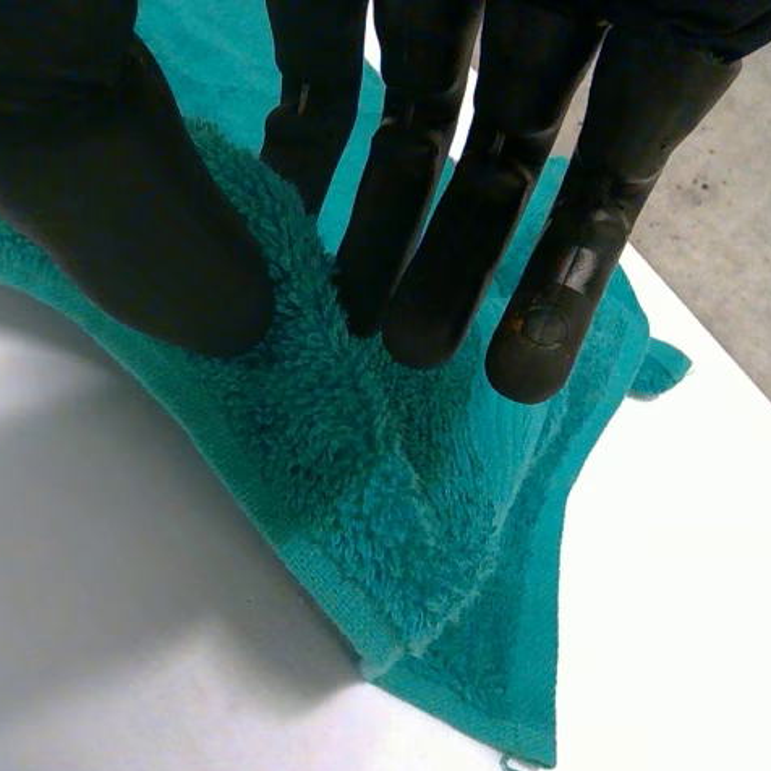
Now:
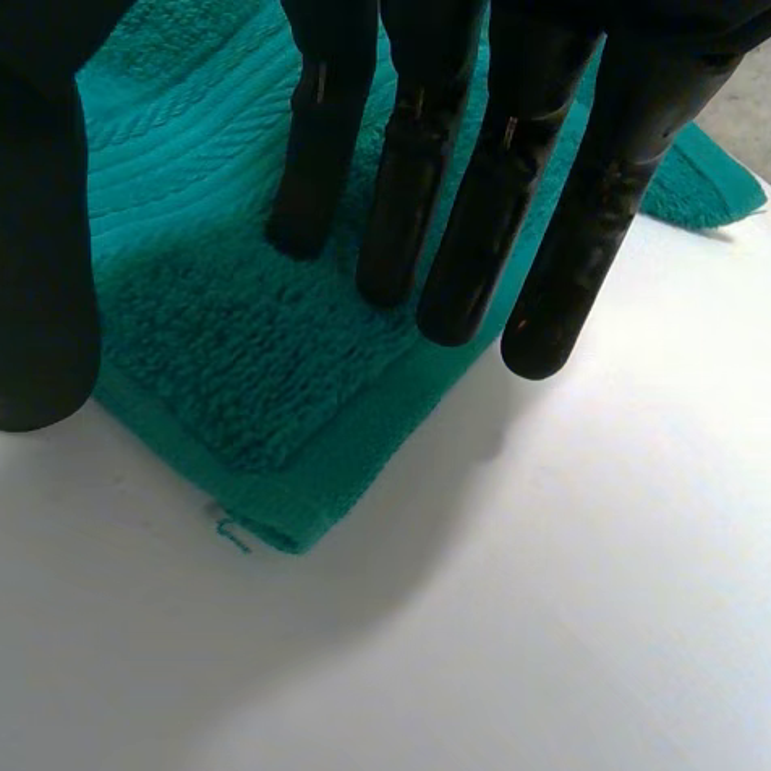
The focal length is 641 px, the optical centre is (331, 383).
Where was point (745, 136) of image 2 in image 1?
[681, 272]
